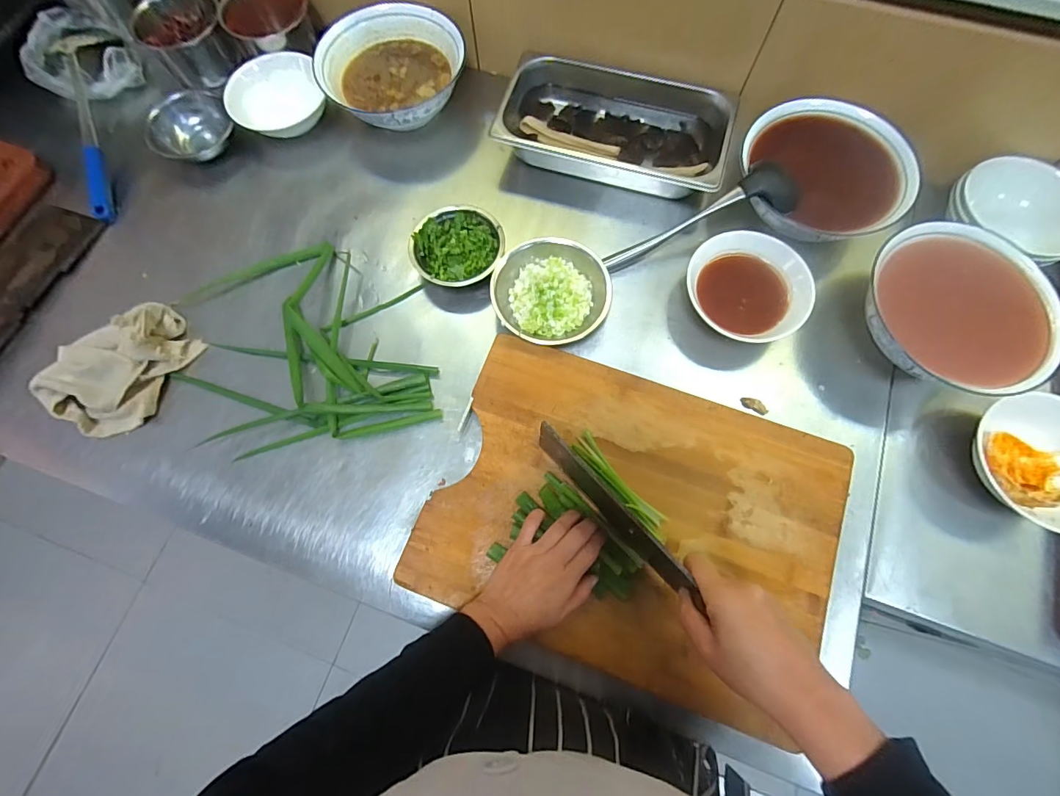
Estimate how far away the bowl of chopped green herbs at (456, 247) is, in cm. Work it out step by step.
Edge pixels: (408, 247), (504, 247)
Actual size ~ 13.0 cm
Apparent size = 504 - 408 = 96 px
Focal length ~ 440 px
Distance from the camera = focal length * actual size / apparent size = 440 * 13.0 / 96 = 59.6 cm
